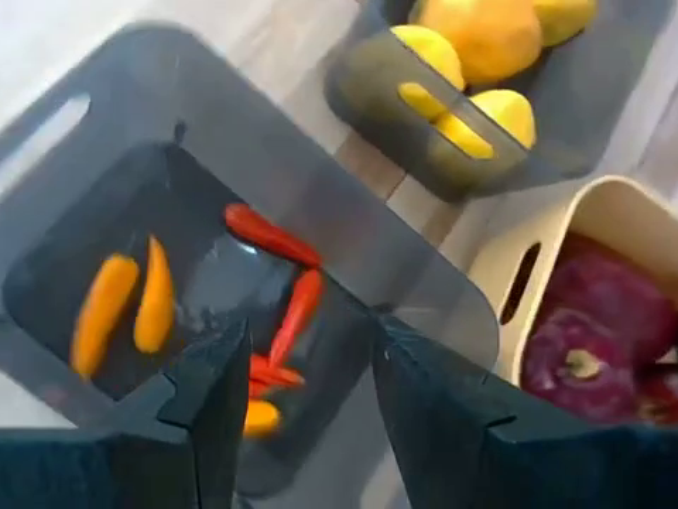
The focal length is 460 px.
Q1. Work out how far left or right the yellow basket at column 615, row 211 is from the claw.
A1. Right 17.0 cm

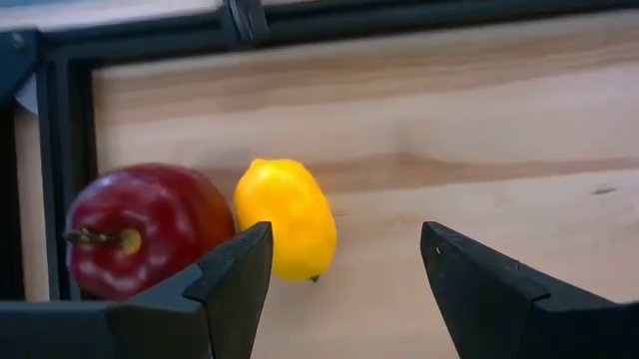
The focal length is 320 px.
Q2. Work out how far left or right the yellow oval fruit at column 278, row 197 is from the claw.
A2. Left 3.2 cm

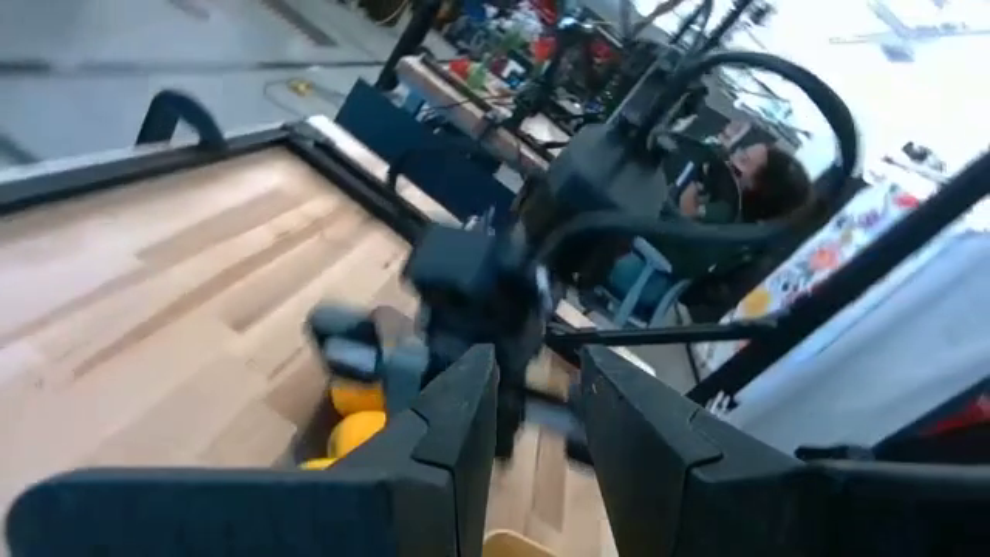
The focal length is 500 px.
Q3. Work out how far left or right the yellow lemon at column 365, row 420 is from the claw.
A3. Left 11.4 cm

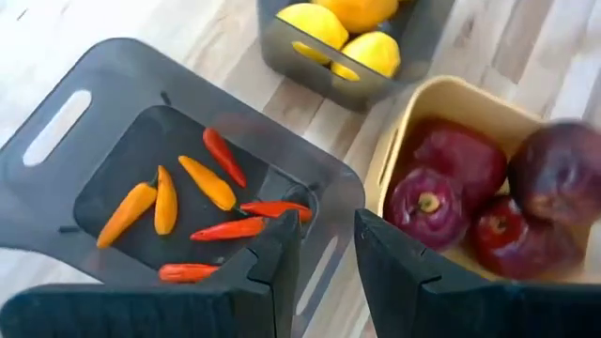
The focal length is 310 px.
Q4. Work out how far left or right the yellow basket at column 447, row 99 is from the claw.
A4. Right 10.6 cm

